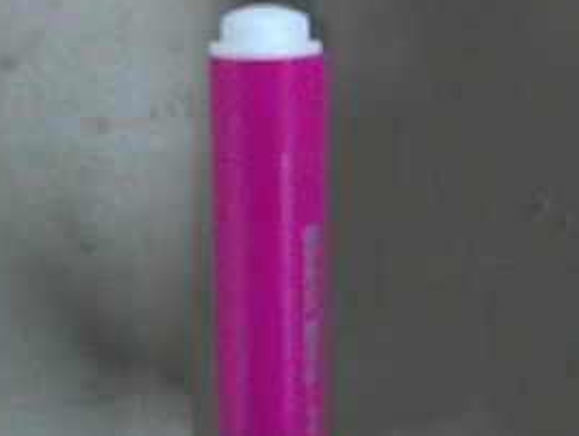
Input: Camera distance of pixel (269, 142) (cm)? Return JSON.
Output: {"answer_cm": 14}
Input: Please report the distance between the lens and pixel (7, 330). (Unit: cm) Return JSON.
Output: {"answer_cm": 16}
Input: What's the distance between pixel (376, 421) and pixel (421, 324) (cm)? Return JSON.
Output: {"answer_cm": 2}
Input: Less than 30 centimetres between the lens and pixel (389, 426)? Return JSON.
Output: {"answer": true}
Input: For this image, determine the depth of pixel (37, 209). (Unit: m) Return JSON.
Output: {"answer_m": 0.16}
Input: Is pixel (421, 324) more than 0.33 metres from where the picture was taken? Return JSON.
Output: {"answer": false}
